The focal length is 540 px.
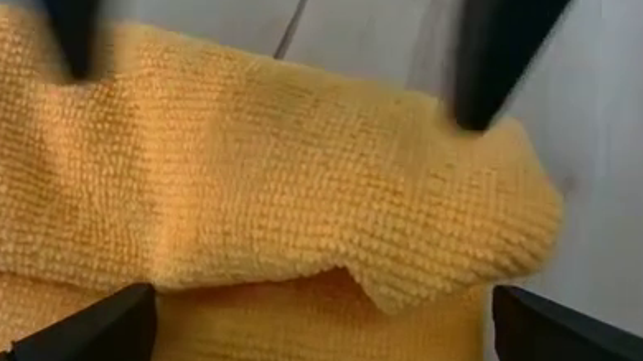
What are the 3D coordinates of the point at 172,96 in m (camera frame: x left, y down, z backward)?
(0.030, -0.017, -0.107)

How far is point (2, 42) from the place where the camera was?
108 mm

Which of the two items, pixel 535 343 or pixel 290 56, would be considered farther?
pixel 290 56

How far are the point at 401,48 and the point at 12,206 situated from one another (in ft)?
0.340

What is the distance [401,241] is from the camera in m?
0.095

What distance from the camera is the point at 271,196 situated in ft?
0.318

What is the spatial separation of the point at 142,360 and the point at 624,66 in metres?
0.147

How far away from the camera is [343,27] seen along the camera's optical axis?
0.149 metres

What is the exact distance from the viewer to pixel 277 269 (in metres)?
0.097

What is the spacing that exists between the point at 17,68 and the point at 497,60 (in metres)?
0.094

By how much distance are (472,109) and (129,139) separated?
68 millimetres

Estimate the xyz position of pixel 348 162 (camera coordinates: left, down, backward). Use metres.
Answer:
(-0.005, -0.003, -0.100)

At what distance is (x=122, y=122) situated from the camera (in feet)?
0.356

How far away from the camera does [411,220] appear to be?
9.6 cm

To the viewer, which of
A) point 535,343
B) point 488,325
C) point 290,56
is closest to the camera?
point 535,343

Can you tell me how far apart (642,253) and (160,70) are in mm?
121

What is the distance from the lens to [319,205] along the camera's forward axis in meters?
0.096

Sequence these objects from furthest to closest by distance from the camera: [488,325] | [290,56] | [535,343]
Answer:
[290,56]
[488,325]
[535,343]

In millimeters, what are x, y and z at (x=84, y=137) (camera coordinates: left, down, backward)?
(49, -9, -107)

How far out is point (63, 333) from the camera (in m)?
0.076

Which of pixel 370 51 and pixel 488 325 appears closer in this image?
pixel 488 325

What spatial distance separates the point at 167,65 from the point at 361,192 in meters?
0.049

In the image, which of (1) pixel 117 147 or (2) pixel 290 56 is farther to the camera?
(2) pixel 290 56
